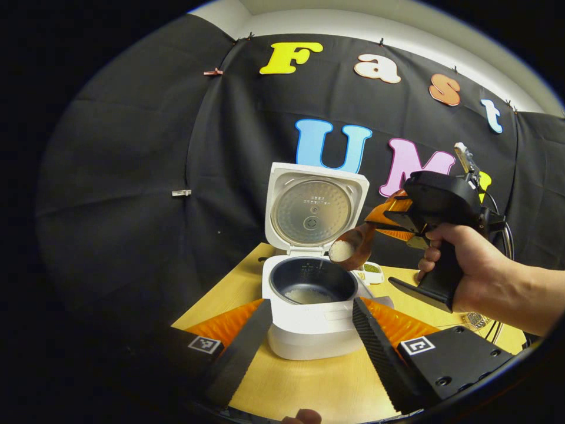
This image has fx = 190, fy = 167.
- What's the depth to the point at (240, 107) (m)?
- Approximately 0.750 meters
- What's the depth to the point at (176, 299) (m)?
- Approximately 0.779 meters
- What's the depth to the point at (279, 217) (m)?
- Approximately 0.442 meters
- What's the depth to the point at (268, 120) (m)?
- Approximately 0.765 meters
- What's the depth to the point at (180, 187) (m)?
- Approximately 0.782 meters
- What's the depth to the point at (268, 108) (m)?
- Approximately 0.751 meters
